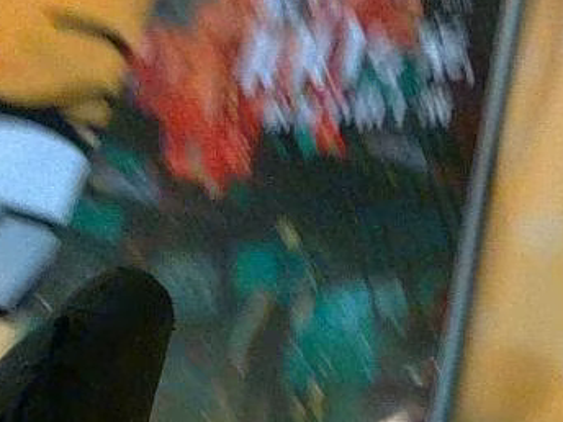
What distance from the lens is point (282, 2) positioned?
0.754ft

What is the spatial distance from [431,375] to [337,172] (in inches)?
2.57

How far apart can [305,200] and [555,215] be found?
0.230ft

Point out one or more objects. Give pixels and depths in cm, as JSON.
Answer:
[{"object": "book", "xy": [310, 187], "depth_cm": 19.4}]

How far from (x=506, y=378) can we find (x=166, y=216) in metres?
0.11

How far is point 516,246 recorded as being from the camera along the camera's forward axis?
0.518 ft

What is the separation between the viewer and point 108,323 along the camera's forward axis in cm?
8.5

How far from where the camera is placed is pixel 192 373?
184 mm

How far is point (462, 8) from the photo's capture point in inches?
7.75

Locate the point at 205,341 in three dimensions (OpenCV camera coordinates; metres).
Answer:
(-0.021, 0.037, 0.187)

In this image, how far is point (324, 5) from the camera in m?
0.22

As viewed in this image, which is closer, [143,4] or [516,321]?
[516,321]

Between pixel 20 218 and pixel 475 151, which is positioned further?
pixel 20 218

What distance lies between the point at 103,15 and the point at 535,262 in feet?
0.63

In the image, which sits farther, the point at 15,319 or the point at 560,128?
the point at 15,319

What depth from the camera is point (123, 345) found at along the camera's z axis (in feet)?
0.28

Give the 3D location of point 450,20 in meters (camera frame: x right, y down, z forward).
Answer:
(0.051, -0.057, 0.197)

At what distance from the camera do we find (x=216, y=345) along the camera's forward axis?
0.605ft
